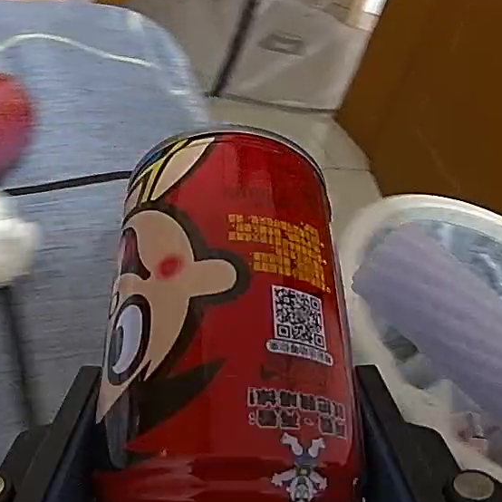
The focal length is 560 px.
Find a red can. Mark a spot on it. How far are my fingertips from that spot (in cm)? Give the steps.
Where the fingertips would meet: pixel (230, 377), depth ≈ 13.1 cm
Red can: pixel (225, 401), depth ≈ 8.3 cm
Forward = object depth - fingertip depth = 8.3 - 13.1 = -4.8 cm
Right of the fingertips ≈ -0.1 cm
Down from the fingertips ≈ -0.9 cm
Straight-line distance = √(forward² + right² + down²) = √((-4.8)² + (-0.1)² + (-0.9)²) = 4.9 cm
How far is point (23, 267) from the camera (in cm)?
21.7
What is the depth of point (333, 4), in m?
1.444
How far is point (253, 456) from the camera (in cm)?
7.8
